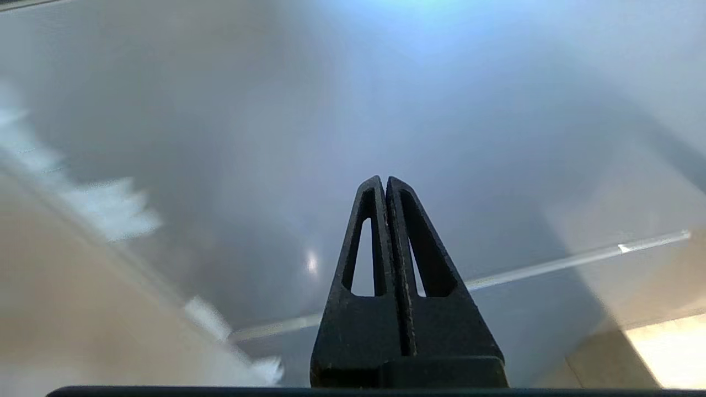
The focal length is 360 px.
Q: Could you estimate how far the surface at (573, 91) is from the camera? No need to be exact. Answer in a sentence.
A: From the lens, the surface at (573, 91) is about 36 centimeters away.
Q: I want to know how far the surface at (380, 169) is from the camera. No need to be exact. Answer in a sentence.
A: The range from the camera to the surface at (380, 169) is 40 centimeters.
Q: Along the viewing direction, how far away is the surface at (337, 230)? No need to be exact. Answer in a sentence.
A: In this image, the depth of the surface at (337, 230) is roughly 45 centimeters.
Q: Length of the straight line joining the surface at (573, 91) and the surface at (654, 72)? No need to be exact. Answer in a sentence.
A: The surface at (573, 91) and the surface at (654, 72) are 8 centimeters apart.
Q: Where along the depth axis is the surface at (654, 72), counting from the camera? No need to be exact. Answer in a sentence.
A: Measured from the camera, the surface at (654, 72) is 35 centimeters away.
